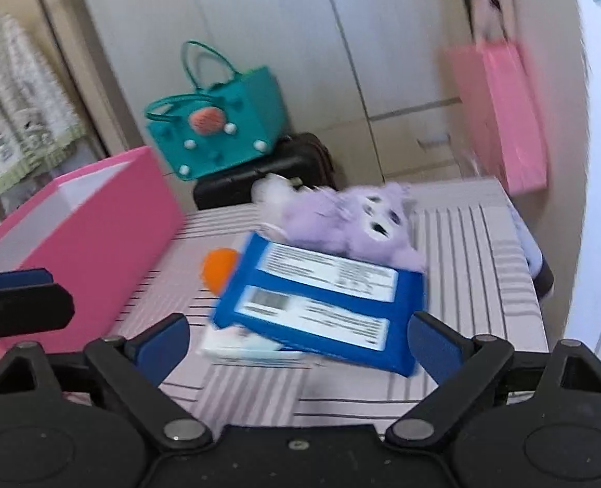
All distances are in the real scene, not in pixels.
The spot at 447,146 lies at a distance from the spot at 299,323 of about 102 cm.
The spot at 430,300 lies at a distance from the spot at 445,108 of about 93 cm.
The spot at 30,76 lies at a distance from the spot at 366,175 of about 120 cm.
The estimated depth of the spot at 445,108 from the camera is 101 cm.
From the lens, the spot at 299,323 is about 23 cm away.
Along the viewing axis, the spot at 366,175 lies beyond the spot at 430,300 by 91 cm.
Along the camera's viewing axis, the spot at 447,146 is 108 cm out.
